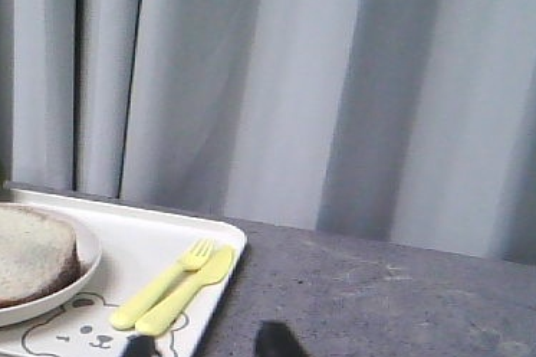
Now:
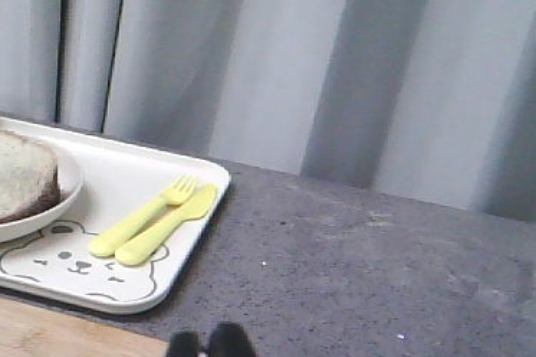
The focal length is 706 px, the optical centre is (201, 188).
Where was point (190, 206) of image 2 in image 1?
[207, 271]
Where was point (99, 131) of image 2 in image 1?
[116, 197]
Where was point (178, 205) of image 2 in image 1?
[196, 270]
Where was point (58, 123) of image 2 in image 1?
[76, 191]
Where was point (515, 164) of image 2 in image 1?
[529, 209]
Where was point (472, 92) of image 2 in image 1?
[480, 141]
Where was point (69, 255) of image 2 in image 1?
[91, 329]
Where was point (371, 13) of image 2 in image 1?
[374, 70]
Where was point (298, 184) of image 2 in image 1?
[313, 240]
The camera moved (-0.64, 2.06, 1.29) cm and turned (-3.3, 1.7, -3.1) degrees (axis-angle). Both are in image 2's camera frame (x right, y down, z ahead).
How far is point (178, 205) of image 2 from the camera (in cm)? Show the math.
In image 1: (196, 270)
Lens distortion: small
Without the rotation = (196, 270) rotated by (3.3, -1.7, 3.1) degrees = (172, 228)
Disparity in y = 228 - 205 = 23 px
Pixels from centre = 228 - 188 = 40 px
Depth = (focal length * move down - pixels from centre * move ahead) / disparity = (706 * 2.06 - 40 * 1.29) / 23 = (1454.36 - 51.6) / 23 = 1402.76 / 23 = 61.0 cm
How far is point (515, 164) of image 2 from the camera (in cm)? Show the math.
In image 1: (529, 209)
Lens distortion: small
Without the rotation = (529, 209) rotated by (3.3, -1.7, 3.1) degrees = (503, 185)
Disparity in y = 185 - 164 = 21 px
Pixels from centre = 185 - 188 = -3 px
Depth = (focal length * move down - pixels from centre * move ahead) / disparity = (706 * 2.06 - (-3) * 1.29) / 21 = (1454.36 - (-3.87)) / 21 = 1458.23 / 21 = 69.4 cm
